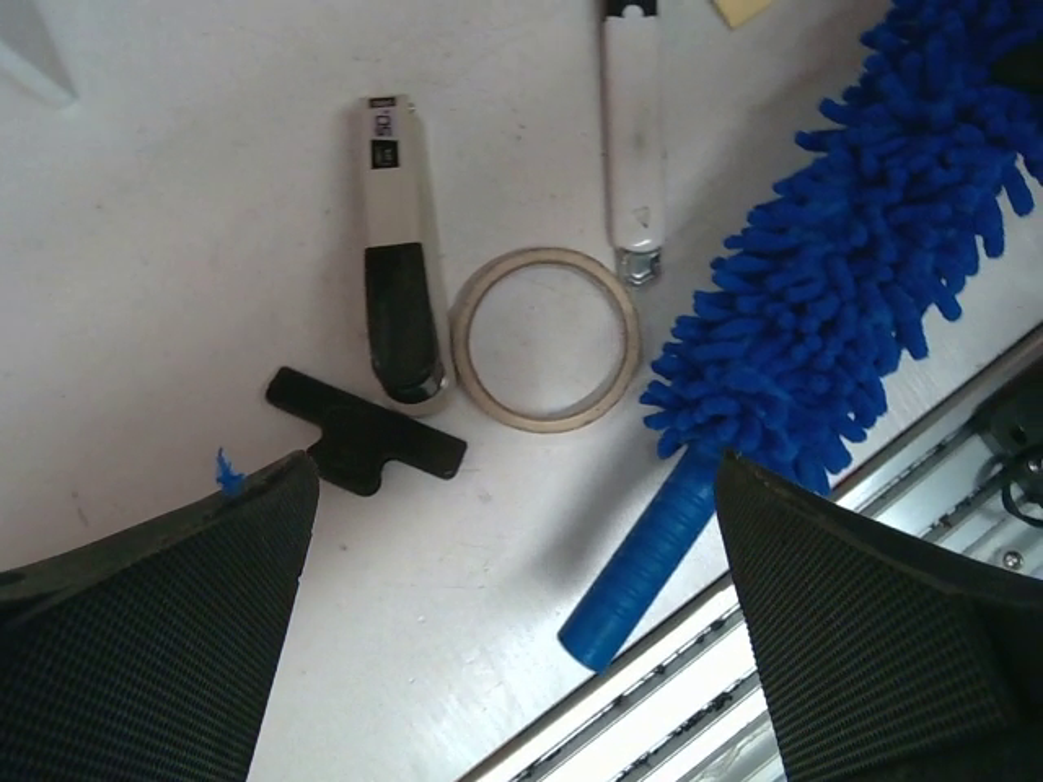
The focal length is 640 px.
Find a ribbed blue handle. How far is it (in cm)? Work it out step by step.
Location: (678, 512)
Edge pixels: (577, 658), (714, 460)
Apparent size = √((714 - 577)² + (658 - 460)²) = 241 px
Real size ≈ 9.5 cm
Distance = focal length × real size / apparent size = 640 × 9.5 / 241 = 25.2 cm
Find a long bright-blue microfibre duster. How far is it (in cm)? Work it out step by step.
Location: (838, 267)
Edge pixels: (712, 265), (881, 378)
Apparent size = √((881 - 712)² + (378 - 265)²) = 203 px
Real size ≈ 8.2 cm
Distance = focal length × real size / apparent size = 640 × 8.2 / 203 = 25.9 cm
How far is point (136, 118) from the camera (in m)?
0.328
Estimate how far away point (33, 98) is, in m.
0.327
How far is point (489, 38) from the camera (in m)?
0.335
